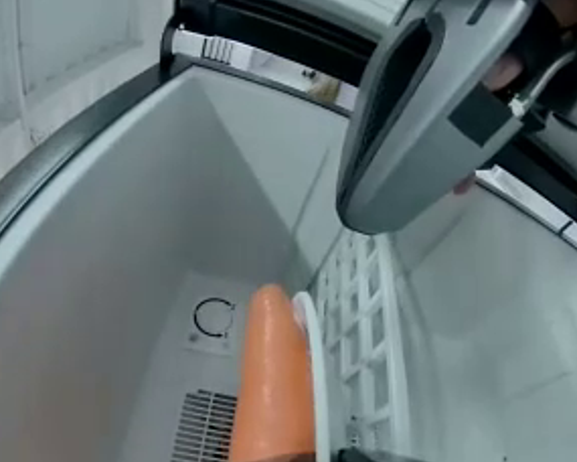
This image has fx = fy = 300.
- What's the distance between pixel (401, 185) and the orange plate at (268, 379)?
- 99 millimeters
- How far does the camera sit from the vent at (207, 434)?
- 223 millimeters
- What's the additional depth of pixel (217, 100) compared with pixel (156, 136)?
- 49 millimeters
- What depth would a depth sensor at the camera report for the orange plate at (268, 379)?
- 123 millimeters
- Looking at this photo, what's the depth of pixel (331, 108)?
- 220 millimeters
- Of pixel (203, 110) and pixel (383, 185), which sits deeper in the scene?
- pixel (203, 110)
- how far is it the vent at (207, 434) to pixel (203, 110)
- 258 millimeters
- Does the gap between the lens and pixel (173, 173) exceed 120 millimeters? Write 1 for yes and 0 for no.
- 1
